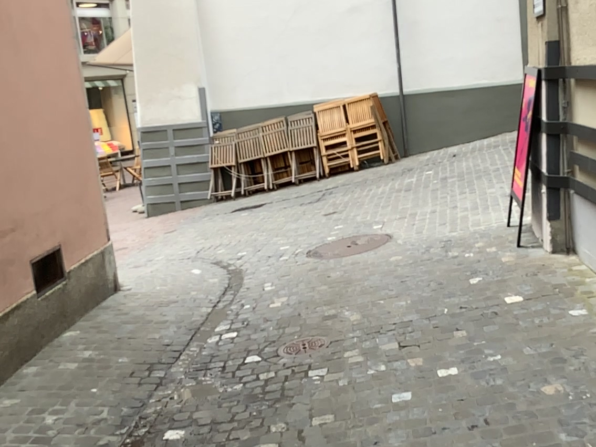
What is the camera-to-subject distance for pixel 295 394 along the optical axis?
4.12 meters

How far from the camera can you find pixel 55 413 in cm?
426

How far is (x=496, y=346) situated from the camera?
13.6 feet

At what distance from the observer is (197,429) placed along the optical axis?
3.91m

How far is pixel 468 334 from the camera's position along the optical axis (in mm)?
4384

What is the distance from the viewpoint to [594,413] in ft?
10.6

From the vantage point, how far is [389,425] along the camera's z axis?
3537 millimetres
